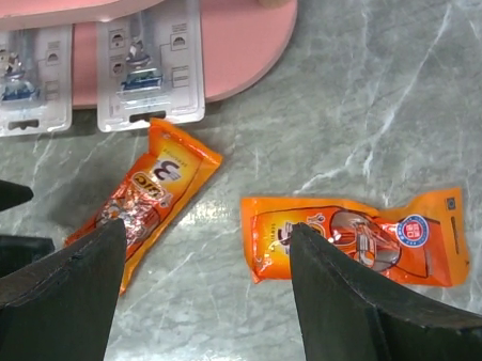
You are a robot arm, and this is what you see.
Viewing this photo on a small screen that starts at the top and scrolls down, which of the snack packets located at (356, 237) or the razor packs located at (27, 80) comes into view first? the razor packs
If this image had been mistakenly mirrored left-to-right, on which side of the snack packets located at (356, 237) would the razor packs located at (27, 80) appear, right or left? right
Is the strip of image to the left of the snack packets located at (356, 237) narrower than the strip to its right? no
